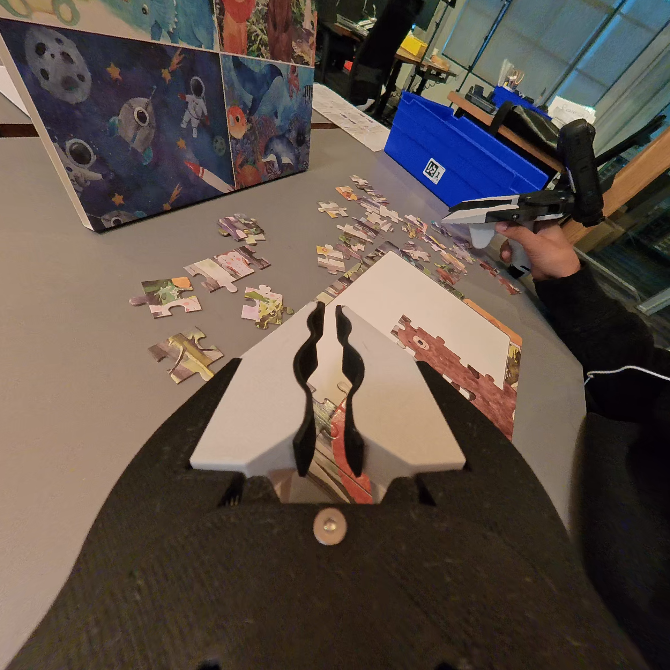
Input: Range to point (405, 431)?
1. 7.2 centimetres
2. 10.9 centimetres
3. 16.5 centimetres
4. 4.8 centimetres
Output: 1
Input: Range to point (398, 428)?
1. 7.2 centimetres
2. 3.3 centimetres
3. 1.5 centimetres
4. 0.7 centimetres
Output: 1
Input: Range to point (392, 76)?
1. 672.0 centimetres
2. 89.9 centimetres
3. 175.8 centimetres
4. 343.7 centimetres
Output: 4
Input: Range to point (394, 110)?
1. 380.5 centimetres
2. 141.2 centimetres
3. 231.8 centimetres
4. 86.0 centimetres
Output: 1
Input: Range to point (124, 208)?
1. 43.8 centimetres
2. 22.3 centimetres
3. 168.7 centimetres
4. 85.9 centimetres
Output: 2
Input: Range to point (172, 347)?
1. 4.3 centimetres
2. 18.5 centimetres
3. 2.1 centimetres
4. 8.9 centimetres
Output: 2
